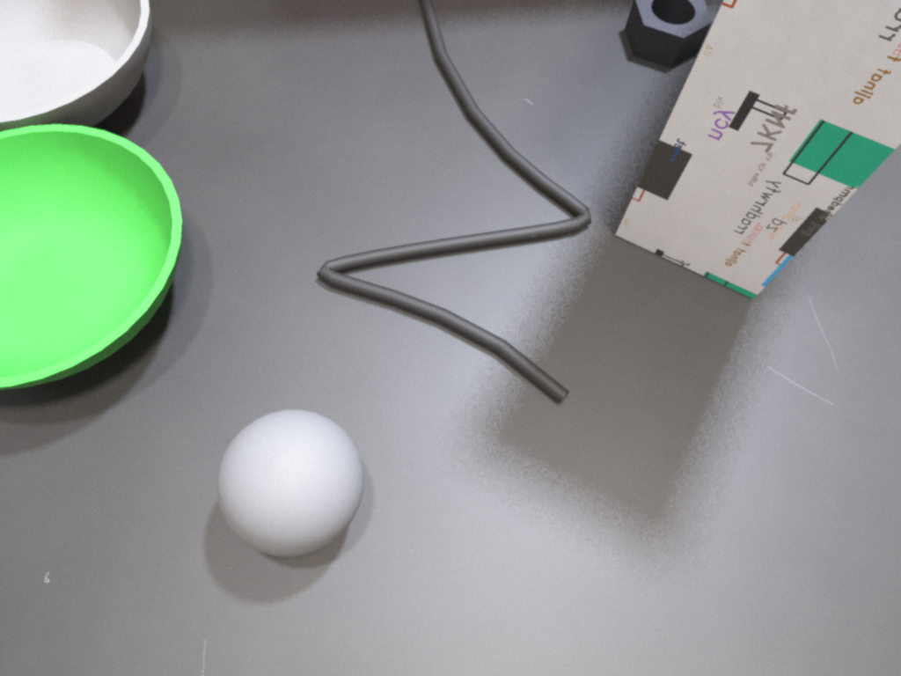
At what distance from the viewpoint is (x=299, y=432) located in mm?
182

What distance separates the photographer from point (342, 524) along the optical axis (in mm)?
186

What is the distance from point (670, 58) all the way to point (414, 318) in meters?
0.18

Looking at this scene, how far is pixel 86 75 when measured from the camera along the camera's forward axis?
0.934 feet

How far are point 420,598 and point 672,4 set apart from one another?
0.28 metres

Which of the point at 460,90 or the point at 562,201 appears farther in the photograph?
the point at 460,90

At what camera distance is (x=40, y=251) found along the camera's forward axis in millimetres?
246

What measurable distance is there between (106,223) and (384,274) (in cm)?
10.9

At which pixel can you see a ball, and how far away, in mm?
[289,483], 174 mm

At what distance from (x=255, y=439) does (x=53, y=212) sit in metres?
0.14

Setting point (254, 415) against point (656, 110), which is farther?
point (656, 110)

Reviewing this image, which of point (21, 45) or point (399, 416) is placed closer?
point (399, 416)

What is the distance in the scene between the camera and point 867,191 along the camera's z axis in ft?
0.91

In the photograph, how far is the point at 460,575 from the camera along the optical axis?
0.675 feet

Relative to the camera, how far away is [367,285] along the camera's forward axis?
0.24 metres

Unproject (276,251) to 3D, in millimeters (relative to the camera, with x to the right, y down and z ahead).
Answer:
(-68, -34, 254)

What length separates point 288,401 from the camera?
228 mm

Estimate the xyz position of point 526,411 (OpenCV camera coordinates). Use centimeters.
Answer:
(2.7, 2.6, 23.0)
